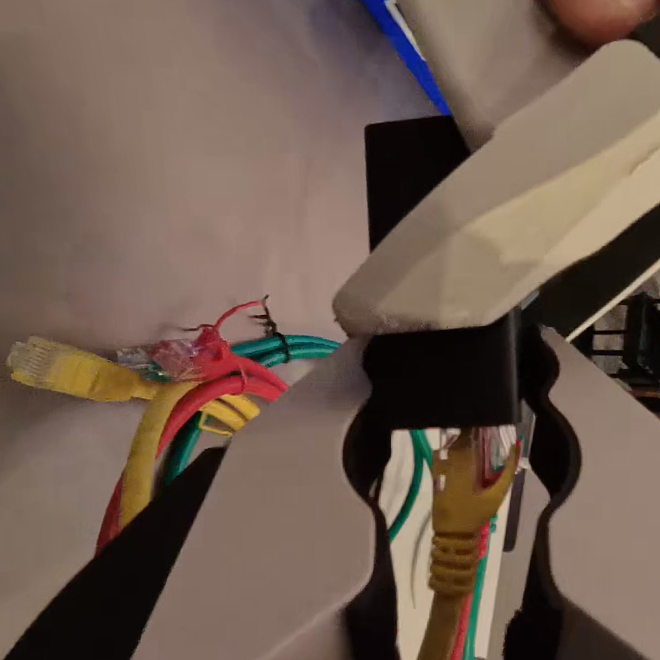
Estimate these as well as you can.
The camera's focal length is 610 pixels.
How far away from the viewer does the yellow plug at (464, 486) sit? 10.0 centimeters
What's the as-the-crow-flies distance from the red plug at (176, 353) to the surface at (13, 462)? 5.6 centimeters
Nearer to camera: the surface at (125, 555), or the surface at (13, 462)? the surface at (125, 555)
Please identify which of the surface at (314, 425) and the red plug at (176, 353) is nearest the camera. the surface at (314, 425)
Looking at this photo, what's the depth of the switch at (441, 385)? 9.7 centimeters
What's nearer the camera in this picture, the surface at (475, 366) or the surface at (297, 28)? the surface at (475, 366)
